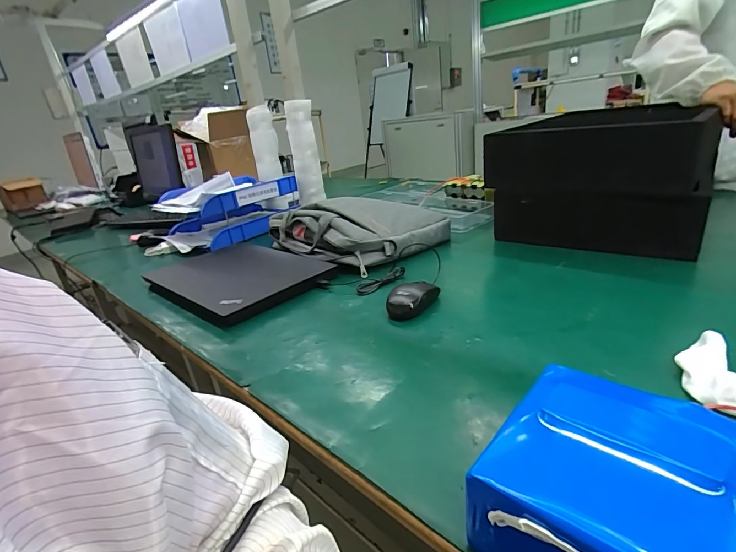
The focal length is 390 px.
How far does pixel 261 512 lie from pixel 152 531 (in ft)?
0.406

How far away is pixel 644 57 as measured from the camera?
94.8 centimetres

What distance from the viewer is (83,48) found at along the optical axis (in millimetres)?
2020

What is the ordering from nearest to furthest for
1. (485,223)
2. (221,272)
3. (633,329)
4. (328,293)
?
(633,329) → (328,293) → (221,272) → (485,223)

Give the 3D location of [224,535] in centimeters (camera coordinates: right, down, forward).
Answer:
(-8.9, 16.1, 24.2)

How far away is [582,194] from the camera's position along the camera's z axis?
2.438 ft

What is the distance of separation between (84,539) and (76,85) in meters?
2.772

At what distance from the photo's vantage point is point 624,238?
74.5 cm

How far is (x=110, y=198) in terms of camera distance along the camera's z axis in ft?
6.825

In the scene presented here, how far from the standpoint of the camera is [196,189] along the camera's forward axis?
116.7cm

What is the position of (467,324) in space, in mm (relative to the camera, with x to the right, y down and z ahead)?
(145, 71, 568)

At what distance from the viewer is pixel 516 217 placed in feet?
2.813

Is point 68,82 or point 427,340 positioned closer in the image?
point 427,340

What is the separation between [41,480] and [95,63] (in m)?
2.605

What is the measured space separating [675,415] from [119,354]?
13.39 inches

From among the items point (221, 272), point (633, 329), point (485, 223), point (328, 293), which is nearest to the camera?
point (633, 329)

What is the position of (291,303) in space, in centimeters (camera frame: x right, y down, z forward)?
(-13.6, 4.9, 69.7)

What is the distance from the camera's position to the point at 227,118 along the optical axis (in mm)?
1420

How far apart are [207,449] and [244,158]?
150.7 cm

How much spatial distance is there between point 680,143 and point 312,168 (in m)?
0.885

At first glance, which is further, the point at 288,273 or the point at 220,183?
the point at 220,183

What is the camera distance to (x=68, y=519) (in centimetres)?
14.6

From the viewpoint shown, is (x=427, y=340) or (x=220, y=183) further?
(x=220, y=183)
